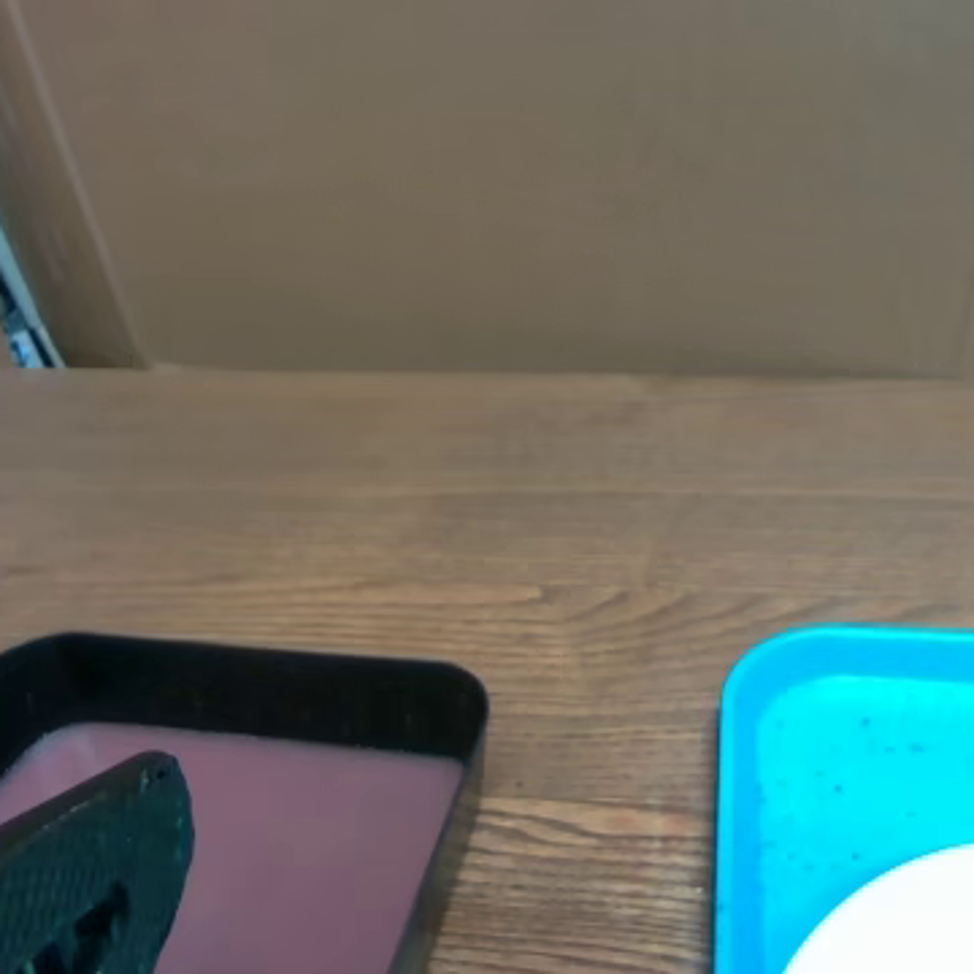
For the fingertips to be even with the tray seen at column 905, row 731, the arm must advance 17.8cm.
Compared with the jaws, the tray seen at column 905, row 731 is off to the right.
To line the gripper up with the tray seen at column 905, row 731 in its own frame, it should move 10.6cm to the right and 14.8cm down.
